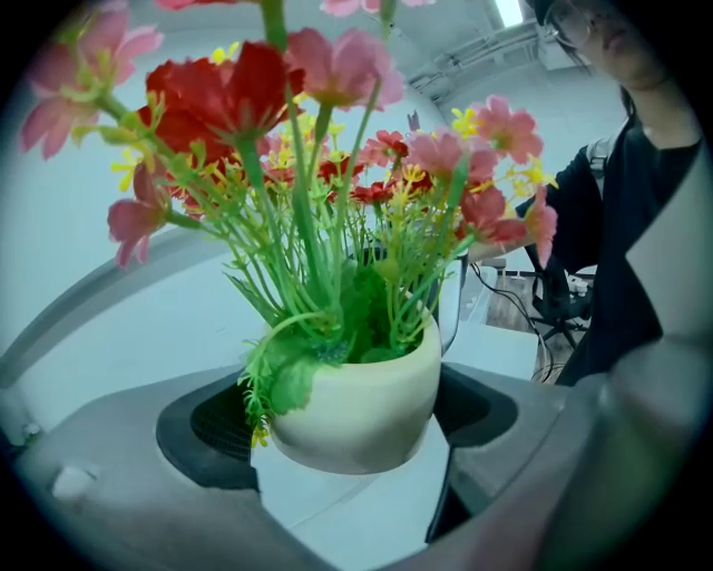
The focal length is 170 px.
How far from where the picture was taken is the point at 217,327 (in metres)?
0.721

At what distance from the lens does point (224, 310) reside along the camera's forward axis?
2.431 ft

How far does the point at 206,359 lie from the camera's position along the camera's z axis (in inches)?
26.77

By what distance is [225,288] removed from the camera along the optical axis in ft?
2.432

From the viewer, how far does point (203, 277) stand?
67.3 cm

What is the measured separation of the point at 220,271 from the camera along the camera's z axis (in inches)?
28.42
